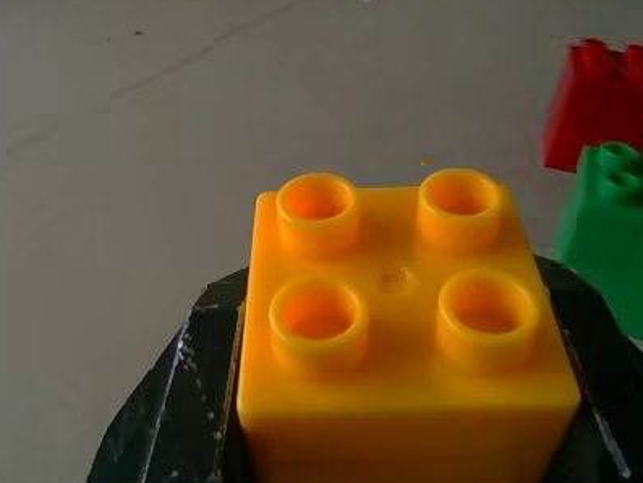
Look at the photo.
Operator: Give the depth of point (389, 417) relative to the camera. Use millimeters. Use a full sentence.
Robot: The camera sees point (389, 417) at a depth of 60 mm.
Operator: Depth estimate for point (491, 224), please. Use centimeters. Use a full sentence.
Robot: Along the camera's viewing axis, point (491, 224) is 7.3 cm out.
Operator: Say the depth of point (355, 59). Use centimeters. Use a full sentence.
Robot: The distance from the camera to point (355, 59) is 33.2 cm.
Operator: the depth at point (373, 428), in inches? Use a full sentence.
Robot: Relative to the camera, point (373, 428) sits at a depth of 2.4 in.
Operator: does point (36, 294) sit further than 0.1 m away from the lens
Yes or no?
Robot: yes
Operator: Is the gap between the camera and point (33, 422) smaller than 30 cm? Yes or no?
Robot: yes
